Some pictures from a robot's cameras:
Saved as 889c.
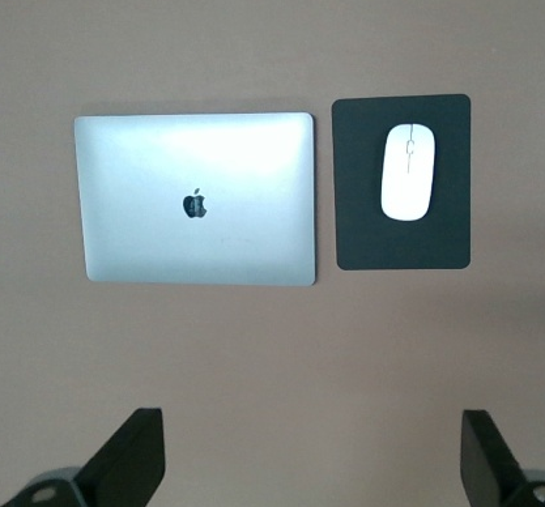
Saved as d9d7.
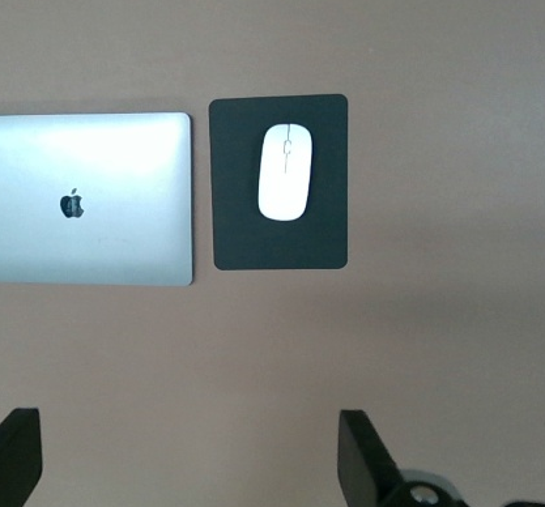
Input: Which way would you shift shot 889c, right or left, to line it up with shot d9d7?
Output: left
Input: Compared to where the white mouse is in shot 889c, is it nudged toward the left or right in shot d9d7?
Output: left
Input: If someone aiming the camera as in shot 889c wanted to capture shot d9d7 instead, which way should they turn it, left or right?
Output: right
